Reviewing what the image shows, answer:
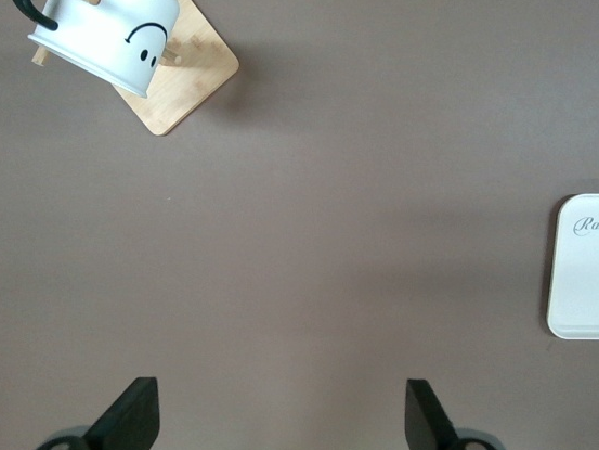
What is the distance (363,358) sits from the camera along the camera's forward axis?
651mm

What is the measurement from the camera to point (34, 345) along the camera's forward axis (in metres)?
0.684

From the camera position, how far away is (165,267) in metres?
0.651

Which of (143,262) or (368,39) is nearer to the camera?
(368,39)

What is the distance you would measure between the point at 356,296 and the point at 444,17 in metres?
0.411

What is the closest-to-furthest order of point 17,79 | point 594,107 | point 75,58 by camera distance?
point 75,58 < point 594,107 < point 17,79

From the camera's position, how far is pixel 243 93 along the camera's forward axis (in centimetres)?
60.6

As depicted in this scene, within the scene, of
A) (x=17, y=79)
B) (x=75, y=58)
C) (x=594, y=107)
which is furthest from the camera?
(x=17, y=79)

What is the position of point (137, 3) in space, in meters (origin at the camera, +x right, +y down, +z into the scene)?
(-0.124, -0.169, 0.329)

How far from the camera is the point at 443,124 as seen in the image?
0.595 metres

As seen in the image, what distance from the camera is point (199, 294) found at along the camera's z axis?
0.653m

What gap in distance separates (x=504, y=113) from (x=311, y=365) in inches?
18.57

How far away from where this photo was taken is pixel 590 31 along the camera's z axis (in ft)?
1.852

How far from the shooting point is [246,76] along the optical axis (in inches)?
23.73

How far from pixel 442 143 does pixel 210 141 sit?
33.4 centimetres

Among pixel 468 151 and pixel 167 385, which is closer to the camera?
pixel 468 151

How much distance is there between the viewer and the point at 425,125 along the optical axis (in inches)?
23.48

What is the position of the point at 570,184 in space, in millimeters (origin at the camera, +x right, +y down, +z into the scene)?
(390, -58, 594)

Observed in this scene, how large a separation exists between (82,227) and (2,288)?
0.573 feet

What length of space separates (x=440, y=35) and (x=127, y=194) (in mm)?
504

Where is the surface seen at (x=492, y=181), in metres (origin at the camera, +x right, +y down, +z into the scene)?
(0.279, -0.062, 0.601)

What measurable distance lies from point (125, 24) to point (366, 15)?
36.3cm

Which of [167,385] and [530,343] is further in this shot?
[167,385]
